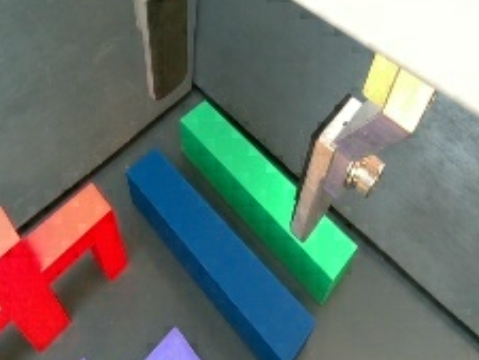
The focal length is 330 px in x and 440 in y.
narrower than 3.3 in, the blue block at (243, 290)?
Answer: yes
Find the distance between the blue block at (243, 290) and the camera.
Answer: approximately 26.8 cm
